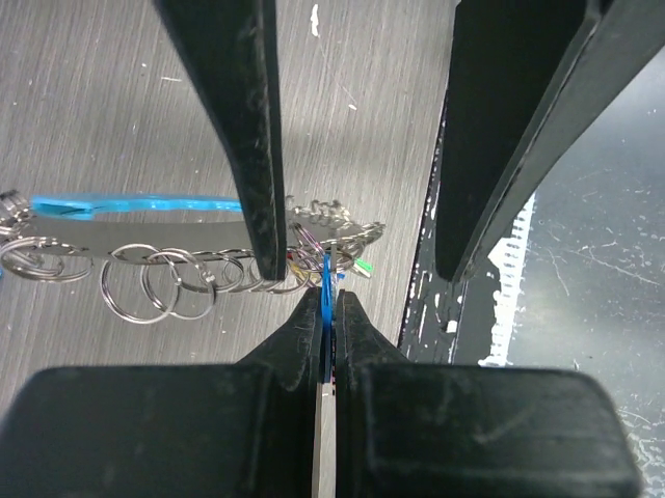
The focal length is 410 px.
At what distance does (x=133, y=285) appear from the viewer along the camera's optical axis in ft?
1.17

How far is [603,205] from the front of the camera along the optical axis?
482mm

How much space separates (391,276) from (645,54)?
0.36 m

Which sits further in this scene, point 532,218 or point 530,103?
point 532,218

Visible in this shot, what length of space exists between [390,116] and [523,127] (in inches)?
14.34

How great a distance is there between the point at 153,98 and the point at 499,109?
0.36 metres

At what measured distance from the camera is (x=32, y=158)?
338 mm

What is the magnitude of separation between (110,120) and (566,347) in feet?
1.74

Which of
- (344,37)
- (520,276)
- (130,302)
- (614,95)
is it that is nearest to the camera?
(614,95)

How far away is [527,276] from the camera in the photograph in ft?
1.50

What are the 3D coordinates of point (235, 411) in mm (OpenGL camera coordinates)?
(-8, -13, -32)

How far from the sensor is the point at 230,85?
62 millimetres

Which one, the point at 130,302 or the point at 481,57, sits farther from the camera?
the point at 130,302

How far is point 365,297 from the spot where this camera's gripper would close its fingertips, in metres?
0.27

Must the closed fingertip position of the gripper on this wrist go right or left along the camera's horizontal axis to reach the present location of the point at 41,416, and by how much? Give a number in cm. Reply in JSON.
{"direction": "left", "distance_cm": 2.1}

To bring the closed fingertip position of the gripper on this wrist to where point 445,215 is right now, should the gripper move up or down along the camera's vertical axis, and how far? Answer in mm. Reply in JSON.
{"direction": "up", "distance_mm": 26}

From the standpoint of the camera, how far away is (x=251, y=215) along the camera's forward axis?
84 mm

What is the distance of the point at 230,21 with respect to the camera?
55 mm

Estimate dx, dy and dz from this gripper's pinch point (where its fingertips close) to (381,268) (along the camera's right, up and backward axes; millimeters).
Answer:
(52, -1, -265)

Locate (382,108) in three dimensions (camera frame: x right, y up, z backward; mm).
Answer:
(51, 146, -416)

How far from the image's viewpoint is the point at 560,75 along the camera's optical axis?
65mm

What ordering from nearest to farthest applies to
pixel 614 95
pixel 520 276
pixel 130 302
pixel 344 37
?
pixel 614 95
pixel 130 302
pixel 344 37
pixel 520 276

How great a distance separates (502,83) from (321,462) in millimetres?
402

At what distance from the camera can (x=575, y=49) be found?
6.2 cm

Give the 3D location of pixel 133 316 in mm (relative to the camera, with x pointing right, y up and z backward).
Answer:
(-175, -58, -355)

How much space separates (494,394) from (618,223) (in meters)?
0.56

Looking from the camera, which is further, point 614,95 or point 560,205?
point 560,205
